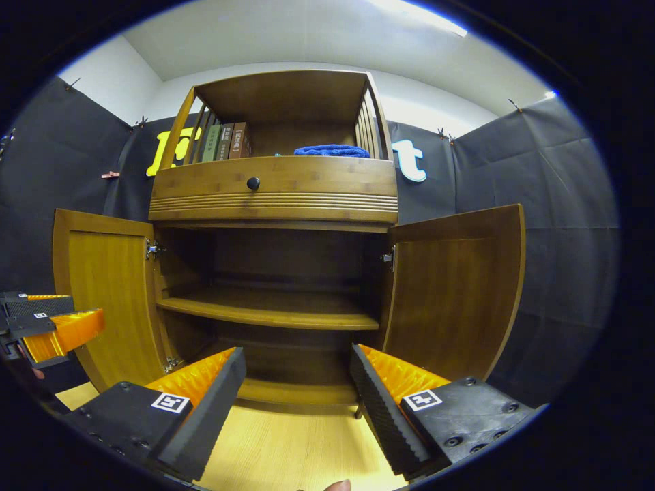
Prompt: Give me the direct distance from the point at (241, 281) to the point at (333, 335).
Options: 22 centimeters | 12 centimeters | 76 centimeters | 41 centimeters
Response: 41 centimeters

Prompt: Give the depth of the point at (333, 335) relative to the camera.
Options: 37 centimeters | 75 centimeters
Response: 75 centimeters

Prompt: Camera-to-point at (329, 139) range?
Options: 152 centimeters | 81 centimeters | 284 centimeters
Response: 81 centimeters

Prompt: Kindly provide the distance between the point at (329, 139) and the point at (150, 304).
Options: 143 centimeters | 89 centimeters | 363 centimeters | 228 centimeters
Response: 89 centimeters

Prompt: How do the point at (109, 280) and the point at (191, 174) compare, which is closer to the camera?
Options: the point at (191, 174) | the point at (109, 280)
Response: the point at (109, 280)

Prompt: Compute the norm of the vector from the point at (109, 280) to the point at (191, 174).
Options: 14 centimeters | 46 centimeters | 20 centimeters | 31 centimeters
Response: 31 centimeters

